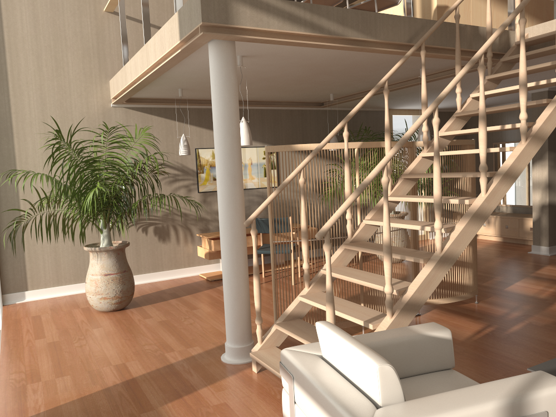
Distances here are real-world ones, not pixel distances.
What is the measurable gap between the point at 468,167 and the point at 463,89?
95.1 inches

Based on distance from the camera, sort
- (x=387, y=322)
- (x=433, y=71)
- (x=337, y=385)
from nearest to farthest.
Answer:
(x=337, y=385) < (x=387, y=322) < (x=433, y=71)

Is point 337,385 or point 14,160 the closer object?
point 337,385

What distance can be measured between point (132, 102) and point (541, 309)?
5320 mm

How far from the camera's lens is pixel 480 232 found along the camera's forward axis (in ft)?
28.9

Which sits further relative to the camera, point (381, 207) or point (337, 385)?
point (381, 207)

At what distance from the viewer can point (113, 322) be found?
4961mm

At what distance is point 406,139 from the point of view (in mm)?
2899

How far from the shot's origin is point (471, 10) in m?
6.03

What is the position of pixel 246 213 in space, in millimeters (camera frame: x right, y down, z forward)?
(-481, 71, 7414)

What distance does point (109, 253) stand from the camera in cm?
526

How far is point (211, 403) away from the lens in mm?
3116

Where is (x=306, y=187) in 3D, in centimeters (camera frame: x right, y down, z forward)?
(46, -34, 791)

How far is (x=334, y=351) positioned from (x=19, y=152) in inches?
206

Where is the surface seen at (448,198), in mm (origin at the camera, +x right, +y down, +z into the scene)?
(1211, -73, 3499)

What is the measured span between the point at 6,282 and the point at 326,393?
5.31m

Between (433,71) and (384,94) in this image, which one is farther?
(433,71)

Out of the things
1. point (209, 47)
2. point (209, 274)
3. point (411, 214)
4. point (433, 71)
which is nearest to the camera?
point (209, 47)

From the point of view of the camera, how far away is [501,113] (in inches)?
350

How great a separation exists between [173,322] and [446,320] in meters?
2.59

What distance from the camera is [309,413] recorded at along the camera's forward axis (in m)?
2.09

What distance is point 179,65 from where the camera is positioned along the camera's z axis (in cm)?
467

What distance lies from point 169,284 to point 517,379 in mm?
5189
